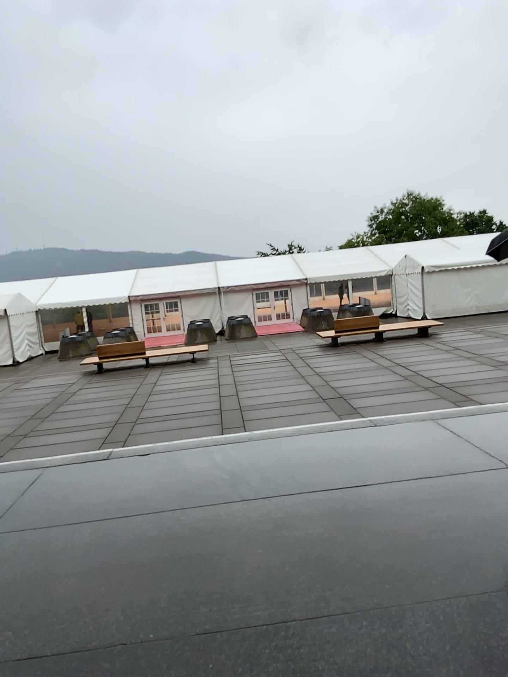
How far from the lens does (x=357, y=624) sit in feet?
7.48

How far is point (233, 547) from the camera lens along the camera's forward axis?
3.06 m

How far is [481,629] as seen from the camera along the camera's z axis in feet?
7.16

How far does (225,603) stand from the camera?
2.54 m

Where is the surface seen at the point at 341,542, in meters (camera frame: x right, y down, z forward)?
(0.46, 1.10, 3.00)

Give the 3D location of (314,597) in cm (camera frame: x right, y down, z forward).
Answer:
(27, 116, 250)

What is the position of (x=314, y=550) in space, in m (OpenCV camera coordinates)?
(0.31, 1.12, 2.94)

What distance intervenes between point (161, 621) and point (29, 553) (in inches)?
46.3

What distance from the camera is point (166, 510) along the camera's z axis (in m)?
3.65

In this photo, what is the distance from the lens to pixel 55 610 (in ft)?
8.53

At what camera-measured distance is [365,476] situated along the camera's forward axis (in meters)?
3.90

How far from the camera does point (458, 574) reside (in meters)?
2.57

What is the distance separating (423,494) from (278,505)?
2.98 feet

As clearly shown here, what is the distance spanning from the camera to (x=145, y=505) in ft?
12.4
